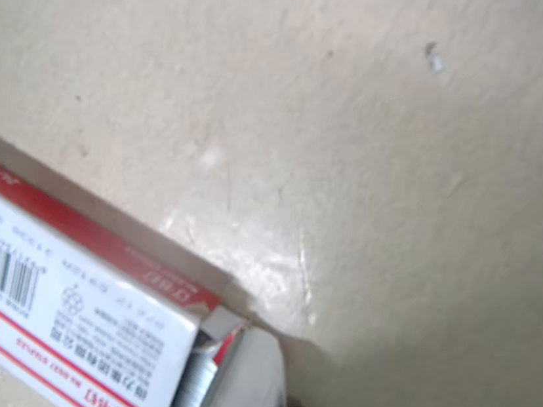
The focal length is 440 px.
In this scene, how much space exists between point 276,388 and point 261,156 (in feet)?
0.154

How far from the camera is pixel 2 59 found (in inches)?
4.08

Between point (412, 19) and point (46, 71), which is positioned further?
point (46, 71)

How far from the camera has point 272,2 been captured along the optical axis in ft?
0.263

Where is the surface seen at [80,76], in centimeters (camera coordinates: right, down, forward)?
(-4.2, -2.6, 9.8)

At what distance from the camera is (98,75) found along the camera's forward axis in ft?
0.315

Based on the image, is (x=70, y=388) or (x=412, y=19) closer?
(x=412, y=19)

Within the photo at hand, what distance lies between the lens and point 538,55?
0.068 metres

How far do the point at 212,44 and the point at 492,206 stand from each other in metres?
0.058

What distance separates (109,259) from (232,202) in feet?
0.095

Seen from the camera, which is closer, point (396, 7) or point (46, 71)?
point (396, 7)

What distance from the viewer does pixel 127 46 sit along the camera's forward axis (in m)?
0.092

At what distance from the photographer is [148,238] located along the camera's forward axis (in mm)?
101

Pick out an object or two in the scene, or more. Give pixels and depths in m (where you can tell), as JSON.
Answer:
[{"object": "staples", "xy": [195, 393], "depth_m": 0.094}, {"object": "clear tray", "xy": [246, 380]}]

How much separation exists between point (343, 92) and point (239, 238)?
35mm

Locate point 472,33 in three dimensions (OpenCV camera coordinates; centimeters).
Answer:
(3.3, -2.6, 7.0)

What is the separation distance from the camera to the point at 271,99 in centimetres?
8.4

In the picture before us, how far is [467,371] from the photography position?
3.28 inches
